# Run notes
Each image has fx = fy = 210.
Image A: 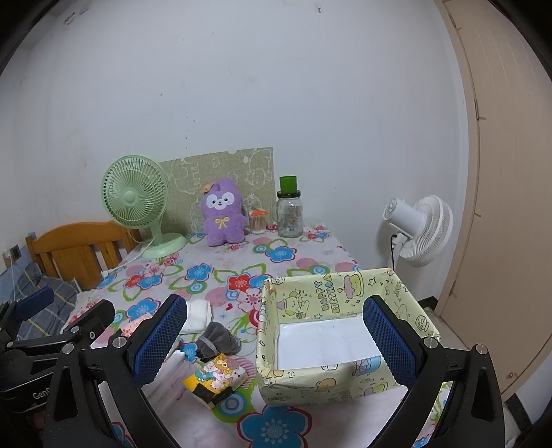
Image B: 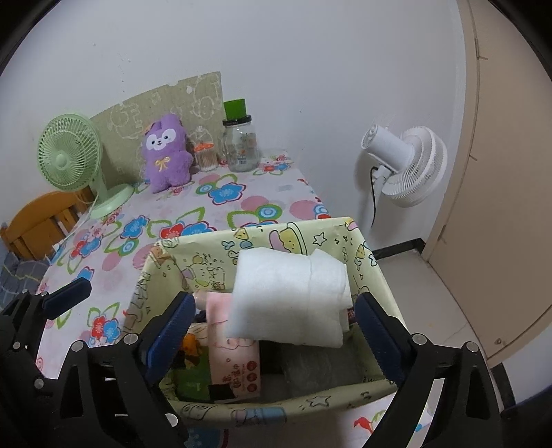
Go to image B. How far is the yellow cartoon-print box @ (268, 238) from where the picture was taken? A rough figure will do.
19 cm
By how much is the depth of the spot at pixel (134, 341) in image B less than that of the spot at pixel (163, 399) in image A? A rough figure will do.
13 cm
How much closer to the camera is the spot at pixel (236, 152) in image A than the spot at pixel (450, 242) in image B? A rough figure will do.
19 cm
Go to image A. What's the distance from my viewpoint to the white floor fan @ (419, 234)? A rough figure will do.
64 cm
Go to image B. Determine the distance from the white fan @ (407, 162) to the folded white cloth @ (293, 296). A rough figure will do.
60 cm
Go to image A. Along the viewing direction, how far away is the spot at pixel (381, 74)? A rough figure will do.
59 cm
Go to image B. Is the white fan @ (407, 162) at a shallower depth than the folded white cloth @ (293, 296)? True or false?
false
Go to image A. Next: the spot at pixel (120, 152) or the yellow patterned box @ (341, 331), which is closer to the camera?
the yellow patterned box @ (341, 331)
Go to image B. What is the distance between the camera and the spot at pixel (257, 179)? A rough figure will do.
48 cm
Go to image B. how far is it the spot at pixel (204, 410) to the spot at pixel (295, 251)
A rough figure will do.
16 cm
